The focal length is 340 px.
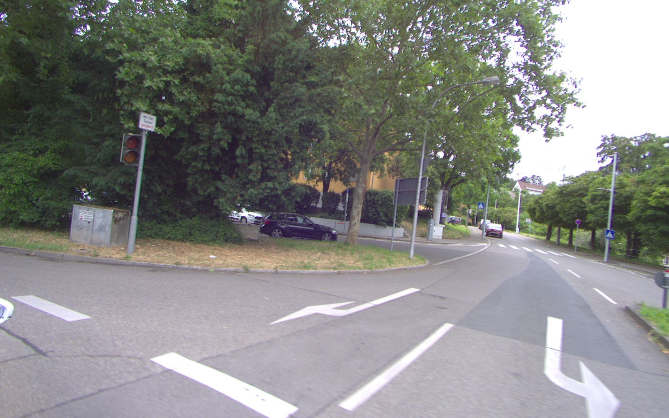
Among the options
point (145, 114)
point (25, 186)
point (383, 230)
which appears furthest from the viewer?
point (383, 230)

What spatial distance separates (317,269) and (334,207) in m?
20.1

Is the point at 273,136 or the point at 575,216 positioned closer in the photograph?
the point at 273,136

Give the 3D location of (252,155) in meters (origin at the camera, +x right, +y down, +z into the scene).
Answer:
(-2.80, -2.04, 11.56)

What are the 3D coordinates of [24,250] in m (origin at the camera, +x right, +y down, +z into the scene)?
(-7.63, 0.75, 8.43)

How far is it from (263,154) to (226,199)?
176cm

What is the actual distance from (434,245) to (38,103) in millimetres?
22078

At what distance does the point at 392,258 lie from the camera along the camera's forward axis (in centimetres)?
1326

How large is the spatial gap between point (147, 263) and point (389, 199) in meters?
21.9

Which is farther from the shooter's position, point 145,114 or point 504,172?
point 504,172

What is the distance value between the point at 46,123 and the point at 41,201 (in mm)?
2440

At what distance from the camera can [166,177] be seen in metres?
11.3

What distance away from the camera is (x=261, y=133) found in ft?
32.0

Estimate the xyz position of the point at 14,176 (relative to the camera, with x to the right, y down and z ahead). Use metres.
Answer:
(-9.39, -1.18, 10.03)

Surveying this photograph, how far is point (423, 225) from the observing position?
109 ft

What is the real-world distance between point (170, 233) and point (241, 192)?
9.66ft

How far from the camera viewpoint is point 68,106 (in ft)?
36.2

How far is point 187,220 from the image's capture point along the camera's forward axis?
11597mm

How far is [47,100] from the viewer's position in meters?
10.8

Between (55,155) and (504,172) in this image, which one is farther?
(504,172)

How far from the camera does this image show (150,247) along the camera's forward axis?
1010 cm

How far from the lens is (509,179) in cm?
3524

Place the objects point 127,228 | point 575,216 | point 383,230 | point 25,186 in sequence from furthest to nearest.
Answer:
point 575,216, point 383,230, point 25,186, point 127,228
